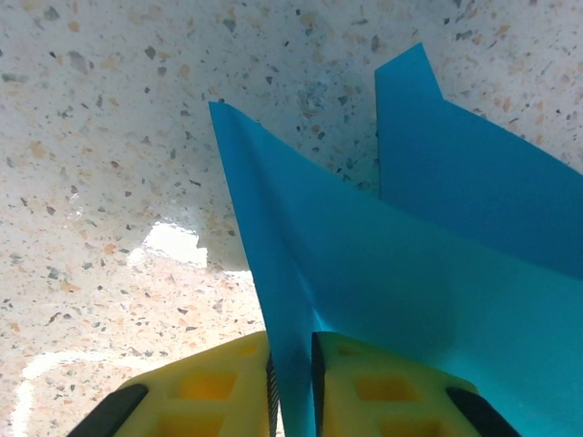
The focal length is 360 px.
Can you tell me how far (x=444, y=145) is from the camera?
0.096m

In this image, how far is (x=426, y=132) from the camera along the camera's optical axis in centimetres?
9.5

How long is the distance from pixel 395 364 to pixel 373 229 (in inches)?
1.64

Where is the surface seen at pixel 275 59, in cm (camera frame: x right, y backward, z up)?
(-0.4, -8.6, 3.9)

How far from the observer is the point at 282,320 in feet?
0.276

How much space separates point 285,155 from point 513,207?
0.069 m

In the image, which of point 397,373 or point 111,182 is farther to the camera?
point 111,182

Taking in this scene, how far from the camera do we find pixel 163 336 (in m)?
0.118

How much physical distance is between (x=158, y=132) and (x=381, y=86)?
0.058 m

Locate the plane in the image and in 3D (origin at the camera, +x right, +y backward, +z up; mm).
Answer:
[410,273], at (36, -107, -17)

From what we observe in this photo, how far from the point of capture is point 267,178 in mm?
96

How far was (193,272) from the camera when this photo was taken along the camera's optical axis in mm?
109

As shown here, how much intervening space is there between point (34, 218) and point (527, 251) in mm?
146

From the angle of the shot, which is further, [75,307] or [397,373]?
[75,307]

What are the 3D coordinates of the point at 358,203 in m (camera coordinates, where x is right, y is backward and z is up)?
(0.019, -0.100, 0.004)

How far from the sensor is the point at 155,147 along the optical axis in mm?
93

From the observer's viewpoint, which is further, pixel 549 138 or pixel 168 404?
pixel 549 138

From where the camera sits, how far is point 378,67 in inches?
3.49
